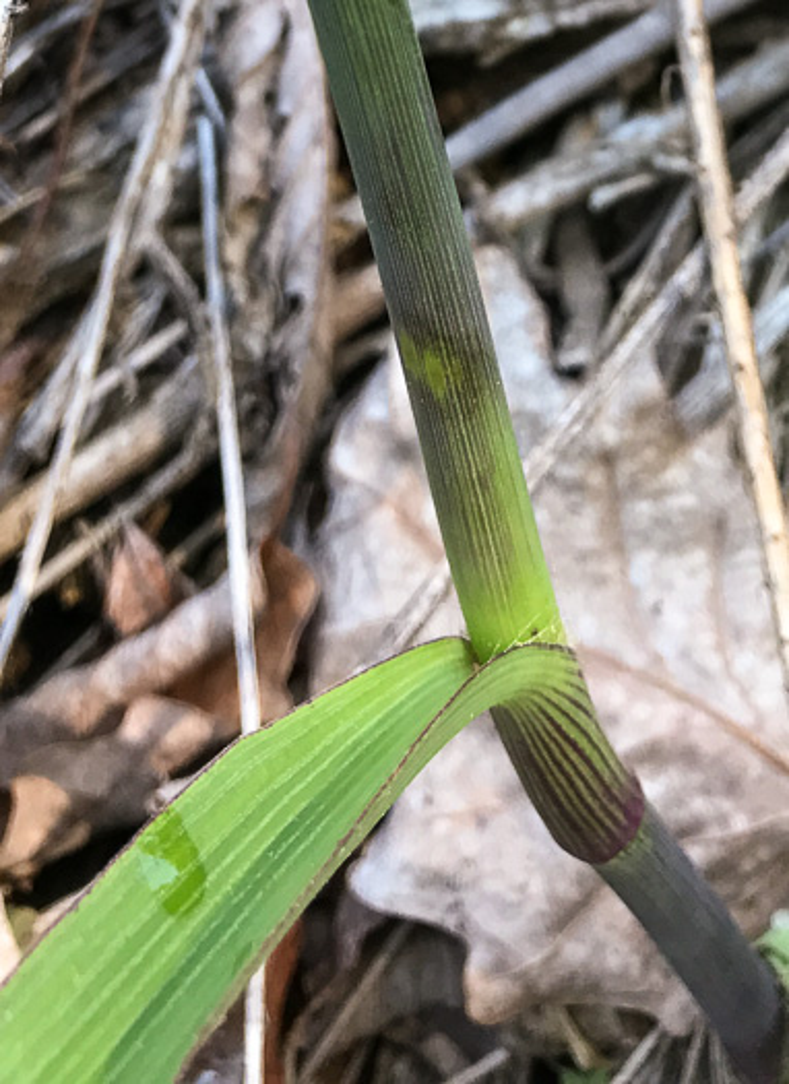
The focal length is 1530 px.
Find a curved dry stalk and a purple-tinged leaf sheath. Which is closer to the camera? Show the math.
Curved dry stalk: at (232, 537), depth ≈ 10.6 cm
Purple-tinged leaf sheath: at (571, 767), depth ≈ 7.8 cm
Comparison: 7.8 < 10.6
Closer: purple-tinged leaf sheath
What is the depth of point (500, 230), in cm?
12.2
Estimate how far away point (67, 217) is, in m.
0.13
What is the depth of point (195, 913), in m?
0.06
